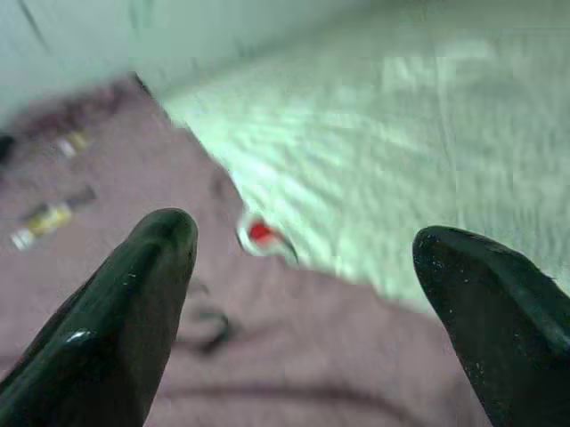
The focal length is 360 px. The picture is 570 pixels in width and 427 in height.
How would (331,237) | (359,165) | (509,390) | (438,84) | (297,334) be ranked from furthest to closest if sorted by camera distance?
(438,84) > (359,165) > (331,237) > (297,334) > (509,390)

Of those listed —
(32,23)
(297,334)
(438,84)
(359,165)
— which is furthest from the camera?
(32,23)

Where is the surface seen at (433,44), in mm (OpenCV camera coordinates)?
(257, -291, 632)

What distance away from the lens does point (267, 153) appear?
1.576ft

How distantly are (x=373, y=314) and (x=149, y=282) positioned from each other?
7.13 inches

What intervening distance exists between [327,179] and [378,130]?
0.110 metres

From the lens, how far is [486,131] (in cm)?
35.7

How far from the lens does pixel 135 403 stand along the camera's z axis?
0.067 m

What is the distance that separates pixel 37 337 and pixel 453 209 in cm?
28.0

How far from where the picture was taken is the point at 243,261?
0.294m

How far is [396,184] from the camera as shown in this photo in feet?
1.088

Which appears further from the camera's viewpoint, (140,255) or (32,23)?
(32,23)

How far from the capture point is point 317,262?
0.276 meters

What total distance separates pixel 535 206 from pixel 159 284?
27.3cm

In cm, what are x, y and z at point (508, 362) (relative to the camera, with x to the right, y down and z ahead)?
(4.1, 2.8, 6.7)

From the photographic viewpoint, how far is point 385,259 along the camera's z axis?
0.259 m

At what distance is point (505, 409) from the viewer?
0.225 feet

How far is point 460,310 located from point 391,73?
570mm

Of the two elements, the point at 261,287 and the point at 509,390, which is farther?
the point at 261,287

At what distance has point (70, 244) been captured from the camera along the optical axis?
0.401 metres

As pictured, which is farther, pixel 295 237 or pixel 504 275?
pixel 295 237

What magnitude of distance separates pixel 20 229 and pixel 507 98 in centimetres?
62.5

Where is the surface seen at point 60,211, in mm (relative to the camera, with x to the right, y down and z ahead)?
(-312, 0, 498)
